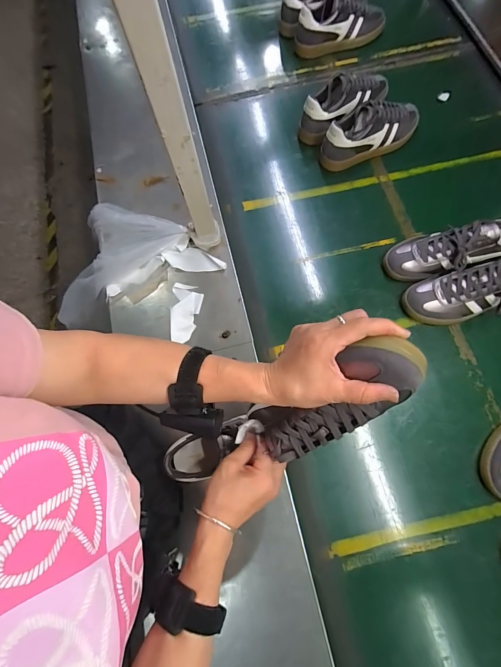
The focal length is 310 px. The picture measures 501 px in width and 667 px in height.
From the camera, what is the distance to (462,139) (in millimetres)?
795

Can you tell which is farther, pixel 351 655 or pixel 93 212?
pixel 93 212

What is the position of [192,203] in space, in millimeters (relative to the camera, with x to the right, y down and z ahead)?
(-102, -228, 541)

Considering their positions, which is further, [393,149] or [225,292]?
[393,149]

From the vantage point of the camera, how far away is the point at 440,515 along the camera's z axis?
20.45 inches

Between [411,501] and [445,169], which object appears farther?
[445,169]

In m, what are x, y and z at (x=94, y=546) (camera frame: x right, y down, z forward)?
(-0.120, 0.164, 0.237)

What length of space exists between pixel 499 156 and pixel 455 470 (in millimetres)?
742

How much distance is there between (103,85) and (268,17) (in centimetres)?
55.8

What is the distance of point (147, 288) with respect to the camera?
25.20 inches

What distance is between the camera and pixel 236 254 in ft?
2.307

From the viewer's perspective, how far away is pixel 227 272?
0.646 metres

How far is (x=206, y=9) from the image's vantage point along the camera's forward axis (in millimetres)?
960

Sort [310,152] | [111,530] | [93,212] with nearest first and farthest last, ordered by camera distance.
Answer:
1. [111,530]
2. [93,212]
3. [310,152]

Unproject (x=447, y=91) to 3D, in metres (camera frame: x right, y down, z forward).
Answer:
(0.511, -0.627, 0.799)

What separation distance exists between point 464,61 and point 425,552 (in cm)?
118.0

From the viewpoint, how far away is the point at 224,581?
1.591 ft

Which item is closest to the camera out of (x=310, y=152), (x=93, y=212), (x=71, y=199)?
(x=93, y=212)

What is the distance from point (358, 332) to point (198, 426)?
0.672ft

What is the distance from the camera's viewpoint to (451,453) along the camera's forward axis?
1.797ft

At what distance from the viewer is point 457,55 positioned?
847mm

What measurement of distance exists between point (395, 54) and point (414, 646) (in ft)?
4.349

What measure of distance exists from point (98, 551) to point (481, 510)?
23.47 inches
